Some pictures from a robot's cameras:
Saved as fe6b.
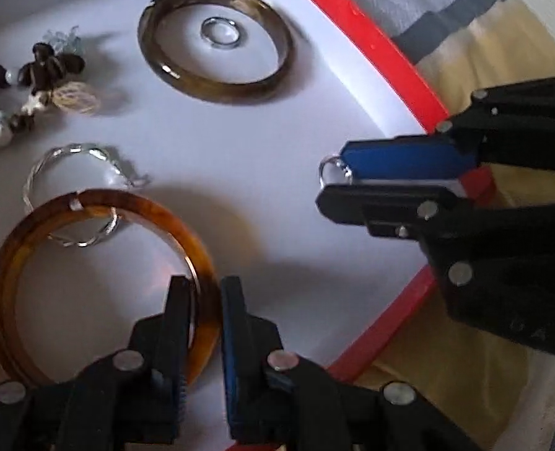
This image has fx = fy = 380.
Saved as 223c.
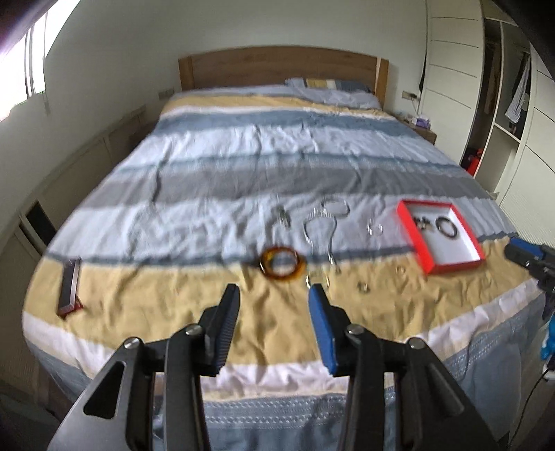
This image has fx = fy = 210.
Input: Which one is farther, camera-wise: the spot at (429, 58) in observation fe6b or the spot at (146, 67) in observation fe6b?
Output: the spot at (429, 58) in observation fe6b
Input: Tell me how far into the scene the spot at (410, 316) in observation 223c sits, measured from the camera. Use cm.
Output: around 29.1 centimetres
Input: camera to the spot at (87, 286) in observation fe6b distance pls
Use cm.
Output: around 11.2 centimetres
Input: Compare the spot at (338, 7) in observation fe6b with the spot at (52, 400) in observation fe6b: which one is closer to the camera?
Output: the spot at (52, 400) in observation fe6b
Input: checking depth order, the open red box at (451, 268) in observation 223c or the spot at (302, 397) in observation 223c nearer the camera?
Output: the spot at (302, 397) in observation 223c
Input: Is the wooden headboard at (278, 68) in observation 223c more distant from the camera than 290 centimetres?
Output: no
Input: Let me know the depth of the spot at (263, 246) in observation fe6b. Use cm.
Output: around 14.0 centimetres
